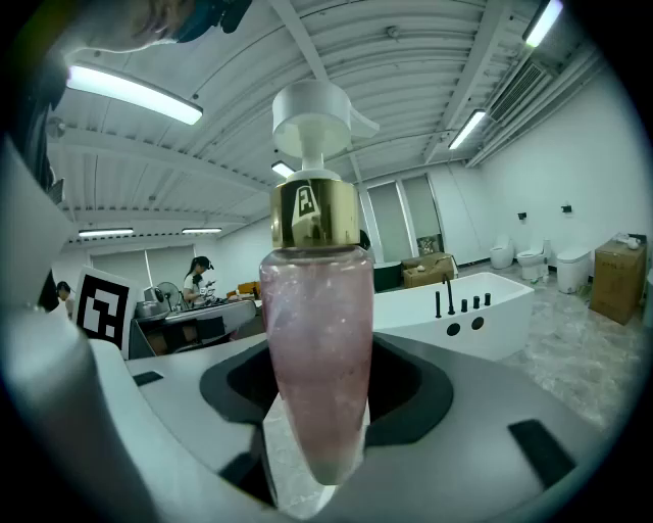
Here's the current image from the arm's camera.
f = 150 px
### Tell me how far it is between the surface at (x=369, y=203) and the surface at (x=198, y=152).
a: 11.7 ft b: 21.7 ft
a

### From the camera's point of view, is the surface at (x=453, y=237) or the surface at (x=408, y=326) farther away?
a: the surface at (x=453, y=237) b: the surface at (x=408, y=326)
a

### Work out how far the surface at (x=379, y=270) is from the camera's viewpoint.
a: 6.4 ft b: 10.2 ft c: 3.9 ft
b

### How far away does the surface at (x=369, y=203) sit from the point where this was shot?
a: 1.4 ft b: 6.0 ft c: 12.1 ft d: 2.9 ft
c

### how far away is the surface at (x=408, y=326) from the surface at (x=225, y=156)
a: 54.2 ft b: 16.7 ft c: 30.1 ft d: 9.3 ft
d

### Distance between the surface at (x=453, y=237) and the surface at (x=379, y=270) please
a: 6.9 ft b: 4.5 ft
a

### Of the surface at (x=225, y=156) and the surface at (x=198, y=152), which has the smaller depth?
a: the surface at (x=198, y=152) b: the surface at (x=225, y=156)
a

